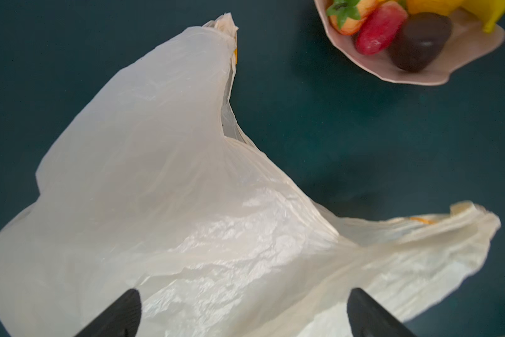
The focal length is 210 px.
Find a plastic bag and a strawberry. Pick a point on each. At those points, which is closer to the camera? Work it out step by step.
Plastic bag: pixel (279, 271), depth ≈ 21.7 cm
Strawberry: pixel (380, 29), depth ≈ 27.3 cm
Depths: 21.7 < 27.3
Answer: plastic bag
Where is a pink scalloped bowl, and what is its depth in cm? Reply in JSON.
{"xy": [470, 44], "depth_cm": 27.1}
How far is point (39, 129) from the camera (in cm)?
31.4
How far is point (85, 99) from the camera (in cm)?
31.7
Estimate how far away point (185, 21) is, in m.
0.32
